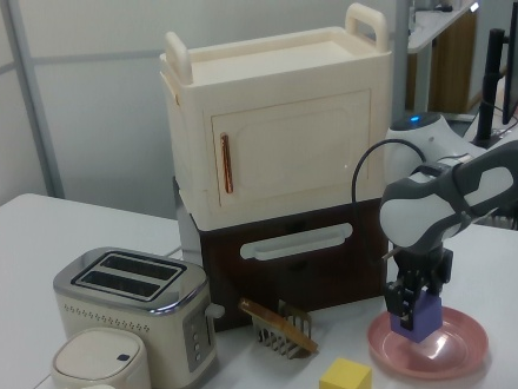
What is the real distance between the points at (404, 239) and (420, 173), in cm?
8.8
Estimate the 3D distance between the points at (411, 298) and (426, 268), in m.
0.07
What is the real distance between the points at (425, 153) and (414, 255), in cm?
17.1
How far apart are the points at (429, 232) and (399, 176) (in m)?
0.14
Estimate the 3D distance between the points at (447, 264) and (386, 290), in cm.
12.6
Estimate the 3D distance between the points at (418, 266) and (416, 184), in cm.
22.6
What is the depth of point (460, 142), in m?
0.96
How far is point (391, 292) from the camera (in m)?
1.11
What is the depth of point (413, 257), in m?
1.08
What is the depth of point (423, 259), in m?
1.08
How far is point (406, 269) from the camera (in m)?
1.10
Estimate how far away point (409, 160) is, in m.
0.99
